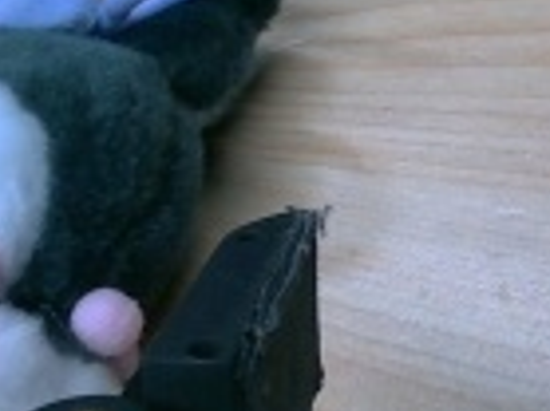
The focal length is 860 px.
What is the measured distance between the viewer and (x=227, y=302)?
84mm

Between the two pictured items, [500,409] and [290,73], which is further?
[290,73]

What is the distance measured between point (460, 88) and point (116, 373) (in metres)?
0.083

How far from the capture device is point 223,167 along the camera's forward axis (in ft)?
0.585

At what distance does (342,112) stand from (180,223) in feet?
0.155

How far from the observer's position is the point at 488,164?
154 millimetres

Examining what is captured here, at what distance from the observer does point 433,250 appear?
0.149 m

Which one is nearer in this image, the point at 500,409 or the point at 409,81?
the point at 500,409

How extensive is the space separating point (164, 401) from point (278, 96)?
0.385 ft

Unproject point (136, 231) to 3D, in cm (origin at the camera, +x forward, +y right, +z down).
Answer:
(13.7, -2.0, 0.4)

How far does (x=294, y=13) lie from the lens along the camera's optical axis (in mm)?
196

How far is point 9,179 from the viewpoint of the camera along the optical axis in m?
0.129

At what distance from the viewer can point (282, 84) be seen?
7.29 inches

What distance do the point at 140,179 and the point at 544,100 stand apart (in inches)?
2.95

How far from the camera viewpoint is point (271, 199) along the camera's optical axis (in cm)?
16.9

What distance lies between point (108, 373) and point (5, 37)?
0.056 m

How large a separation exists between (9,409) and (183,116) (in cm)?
5.7

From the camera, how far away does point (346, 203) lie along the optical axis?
161 millimetres

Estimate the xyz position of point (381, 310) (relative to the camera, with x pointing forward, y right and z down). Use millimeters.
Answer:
(146, 18, 18)

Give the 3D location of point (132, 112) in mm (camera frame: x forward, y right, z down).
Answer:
(139, -21, -14)

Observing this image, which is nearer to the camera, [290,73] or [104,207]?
[104,207]
